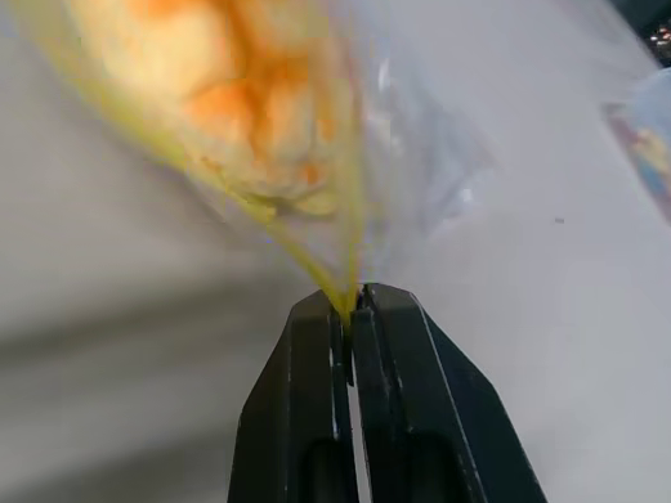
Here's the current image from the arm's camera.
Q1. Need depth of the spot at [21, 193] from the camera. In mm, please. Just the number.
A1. 110

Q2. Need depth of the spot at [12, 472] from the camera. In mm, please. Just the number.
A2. 87

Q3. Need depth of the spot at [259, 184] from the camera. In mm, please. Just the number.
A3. 126

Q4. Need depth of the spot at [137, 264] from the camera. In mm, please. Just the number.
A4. 118

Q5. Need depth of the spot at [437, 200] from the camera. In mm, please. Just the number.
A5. 194

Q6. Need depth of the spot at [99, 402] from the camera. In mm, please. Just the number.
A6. 100

